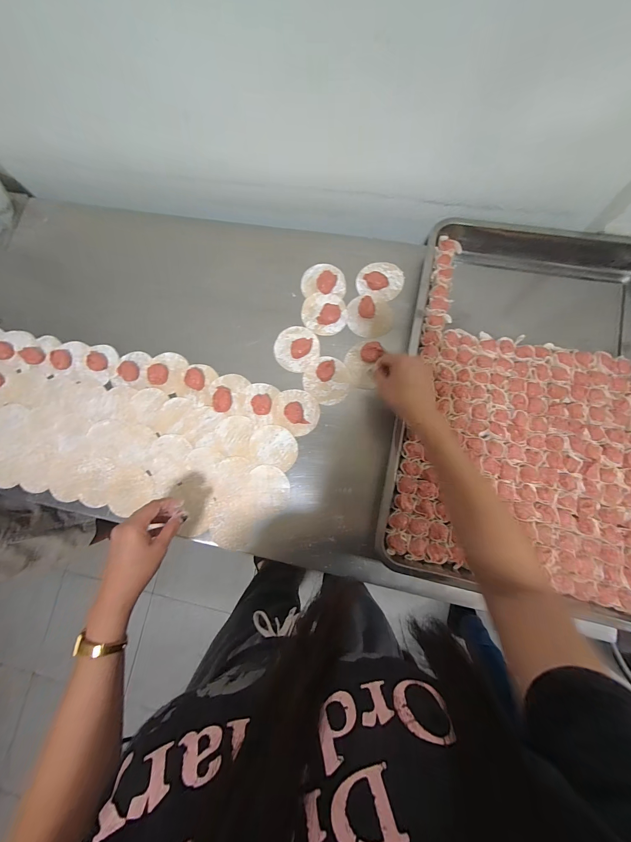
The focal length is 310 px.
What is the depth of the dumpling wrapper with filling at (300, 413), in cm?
54.4
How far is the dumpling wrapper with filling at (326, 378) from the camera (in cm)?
54.6
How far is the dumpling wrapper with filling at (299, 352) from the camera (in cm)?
56.9
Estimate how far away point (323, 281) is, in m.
0.58
